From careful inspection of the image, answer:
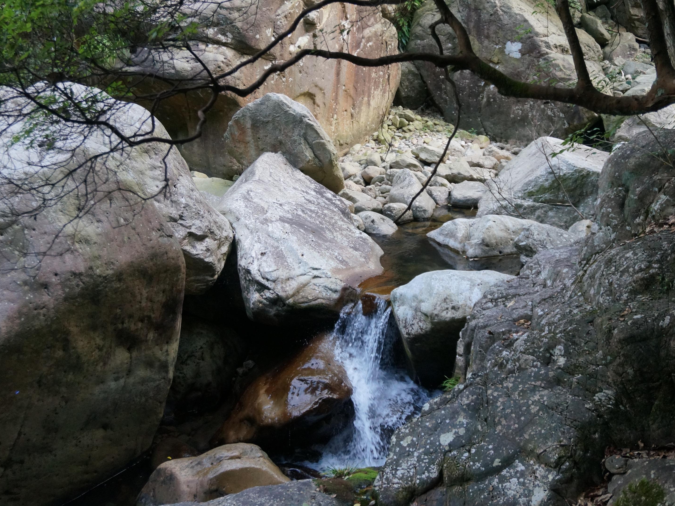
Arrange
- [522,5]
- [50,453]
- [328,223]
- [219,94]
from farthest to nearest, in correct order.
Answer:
[522,5] > [219,94] > [328,223] > [50,453]

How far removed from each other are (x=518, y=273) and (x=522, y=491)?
3479 mm

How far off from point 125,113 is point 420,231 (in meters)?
5.45

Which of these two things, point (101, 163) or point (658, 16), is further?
point (101, 163)

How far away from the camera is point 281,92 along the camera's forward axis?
10437 millimetres

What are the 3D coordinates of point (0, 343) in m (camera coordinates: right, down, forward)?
(-2.36, 0.63, 3.93)

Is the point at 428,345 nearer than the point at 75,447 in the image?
No

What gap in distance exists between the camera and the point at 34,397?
4.25 metres

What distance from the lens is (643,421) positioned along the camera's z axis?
9.11 feet

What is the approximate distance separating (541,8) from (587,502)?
12.1 meters

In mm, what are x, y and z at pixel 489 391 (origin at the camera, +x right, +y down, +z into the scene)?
(891, 810, 3273)

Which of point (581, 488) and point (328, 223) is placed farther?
point (328, 223)

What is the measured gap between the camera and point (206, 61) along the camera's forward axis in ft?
30.8

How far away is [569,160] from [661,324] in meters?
6.20

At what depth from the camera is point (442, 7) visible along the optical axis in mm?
3057

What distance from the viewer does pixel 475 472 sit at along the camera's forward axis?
292 centimetres

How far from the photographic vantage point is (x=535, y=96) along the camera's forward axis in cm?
284

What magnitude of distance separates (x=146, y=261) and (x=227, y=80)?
18.3ft

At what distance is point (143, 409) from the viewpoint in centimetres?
508

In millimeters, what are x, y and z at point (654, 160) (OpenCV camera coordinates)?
(2267, -662, 3996)

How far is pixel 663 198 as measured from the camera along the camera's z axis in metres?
3.83

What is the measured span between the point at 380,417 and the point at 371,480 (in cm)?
196

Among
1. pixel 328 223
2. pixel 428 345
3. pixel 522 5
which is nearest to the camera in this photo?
pixel 428 345
